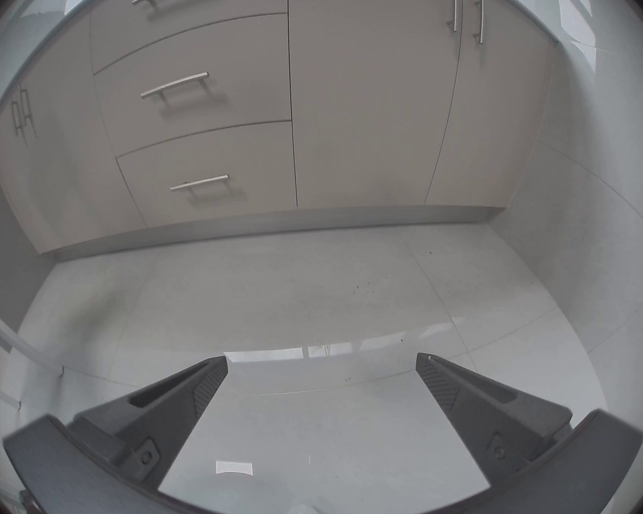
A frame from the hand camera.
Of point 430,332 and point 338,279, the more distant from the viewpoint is point 338,279.
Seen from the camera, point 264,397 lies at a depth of 29.4 cm.
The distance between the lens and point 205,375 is 6.6 cm.
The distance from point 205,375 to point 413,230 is 71.3 cm.
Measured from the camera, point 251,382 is 31.1 cm away.
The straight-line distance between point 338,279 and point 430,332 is 24.9 cm.
